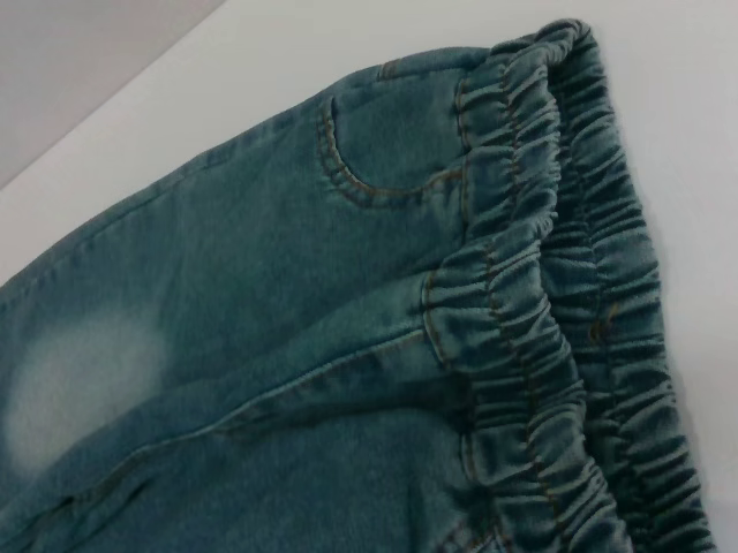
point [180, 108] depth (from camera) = 18.3 in
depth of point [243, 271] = 14.2 in
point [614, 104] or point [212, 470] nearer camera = point [614, 104]
